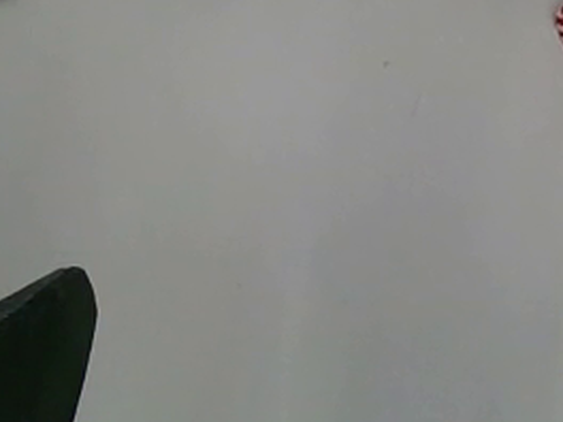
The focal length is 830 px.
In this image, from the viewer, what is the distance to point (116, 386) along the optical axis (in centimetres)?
39.0

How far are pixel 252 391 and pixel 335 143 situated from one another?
138 millimetres

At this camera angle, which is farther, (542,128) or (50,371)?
(542,128)

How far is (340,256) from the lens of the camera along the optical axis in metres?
0.422

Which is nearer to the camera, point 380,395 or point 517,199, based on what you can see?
point 380,395

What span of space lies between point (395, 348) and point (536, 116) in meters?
0.161

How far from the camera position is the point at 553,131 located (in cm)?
46.1

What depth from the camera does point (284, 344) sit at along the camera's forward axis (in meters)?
0.404

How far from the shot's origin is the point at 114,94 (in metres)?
0.445

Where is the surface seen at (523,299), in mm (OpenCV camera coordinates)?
(126, 46, 423)

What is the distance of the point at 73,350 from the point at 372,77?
1.126 feet

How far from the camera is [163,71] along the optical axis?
1.483 feet

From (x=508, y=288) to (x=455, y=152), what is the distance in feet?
0.264

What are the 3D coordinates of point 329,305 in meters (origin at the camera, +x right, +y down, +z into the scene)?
(0.024, 0.047, 0.413)

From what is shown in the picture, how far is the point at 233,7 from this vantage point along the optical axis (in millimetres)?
471

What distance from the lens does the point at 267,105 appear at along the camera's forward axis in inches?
17.72

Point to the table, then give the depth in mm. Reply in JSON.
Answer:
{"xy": [372, 96], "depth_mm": 458}

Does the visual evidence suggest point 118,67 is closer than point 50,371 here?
No
